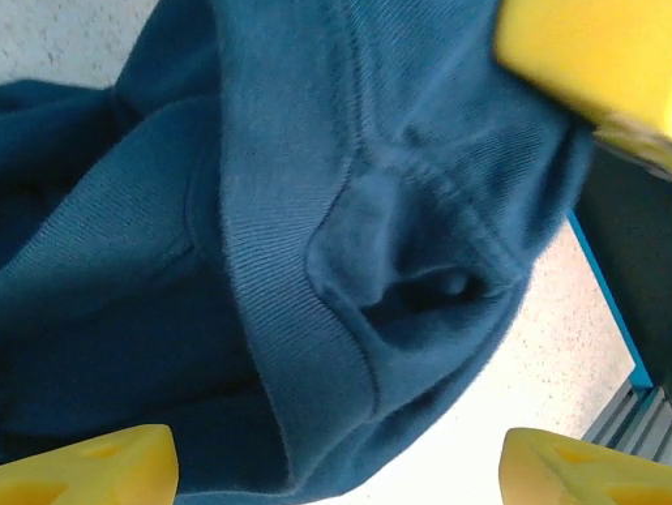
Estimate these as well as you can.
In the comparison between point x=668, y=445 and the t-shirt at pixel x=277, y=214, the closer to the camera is the t-shirt at pixel x=277, y=214.
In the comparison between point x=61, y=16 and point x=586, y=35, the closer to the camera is point x=586, y=35.
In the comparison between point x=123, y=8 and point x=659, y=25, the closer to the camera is point x=659, y=25.
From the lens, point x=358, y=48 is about 8.7 cm away.
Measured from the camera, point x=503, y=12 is 9.8 cm away.
